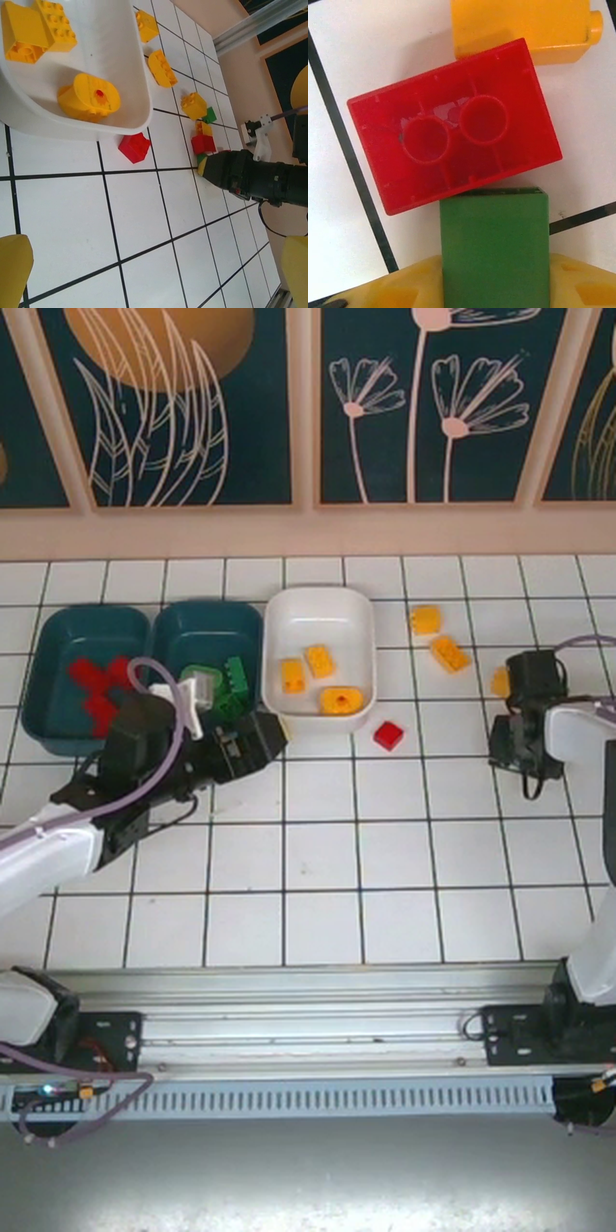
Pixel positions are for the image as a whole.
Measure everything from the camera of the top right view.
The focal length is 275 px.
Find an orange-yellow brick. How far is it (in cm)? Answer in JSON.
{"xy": [524, 28], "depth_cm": 7.5}
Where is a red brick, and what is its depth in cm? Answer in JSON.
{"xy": [455, 125], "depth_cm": 7.3}
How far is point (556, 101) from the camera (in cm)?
9.1
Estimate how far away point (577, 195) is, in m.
0.09
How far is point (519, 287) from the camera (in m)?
0.08
